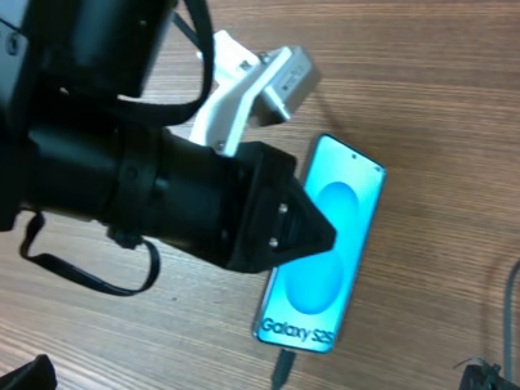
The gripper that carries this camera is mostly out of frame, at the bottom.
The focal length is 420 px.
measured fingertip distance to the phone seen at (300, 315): 0.19 metres
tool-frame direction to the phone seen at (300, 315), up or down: down
